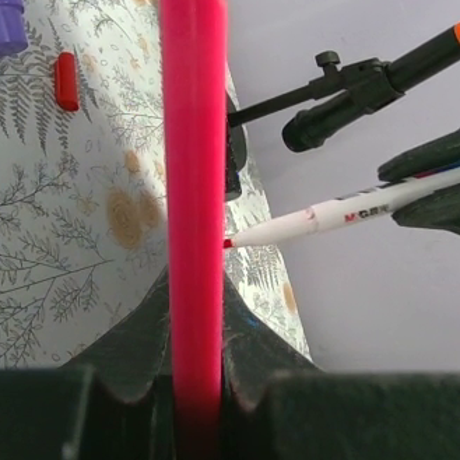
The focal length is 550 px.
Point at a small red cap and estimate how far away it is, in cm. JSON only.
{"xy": [66, 66], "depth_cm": 36.6}
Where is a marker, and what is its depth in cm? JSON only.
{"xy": [351, 209], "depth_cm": 18.0}
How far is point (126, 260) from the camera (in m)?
0.378
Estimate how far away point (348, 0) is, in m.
0.742
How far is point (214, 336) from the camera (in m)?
0.069
